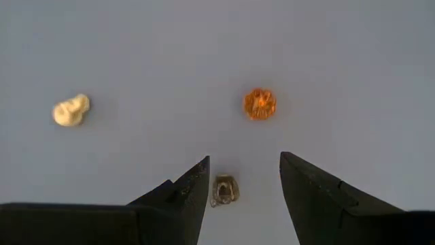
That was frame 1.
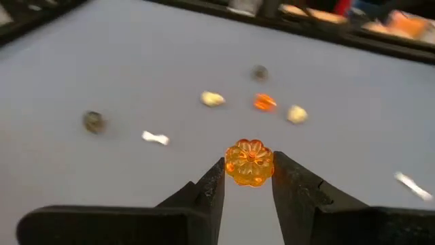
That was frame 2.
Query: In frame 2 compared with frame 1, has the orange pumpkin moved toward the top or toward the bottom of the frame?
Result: toward the bottom
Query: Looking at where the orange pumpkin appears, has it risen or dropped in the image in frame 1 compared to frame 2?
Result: risen
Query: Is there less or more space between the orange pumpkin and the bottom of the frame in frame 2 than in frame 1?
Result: less
